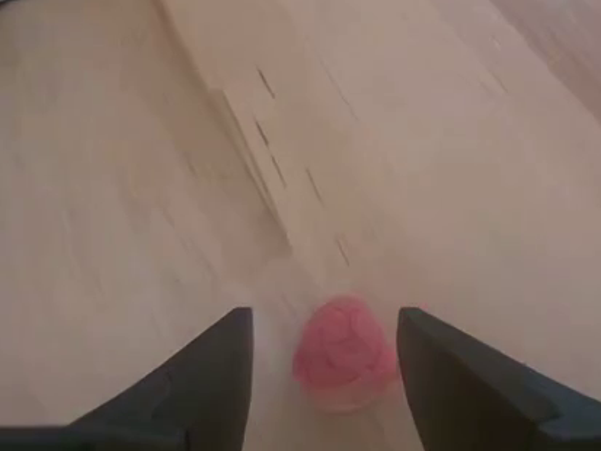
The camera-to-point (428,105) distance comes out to 17.1 cm.
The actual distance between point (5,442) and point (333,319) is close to 10.2 cm.
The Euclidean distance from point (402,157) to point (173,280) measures 8.8 cm.
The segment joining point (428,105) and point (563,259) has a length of 6.9 cm.
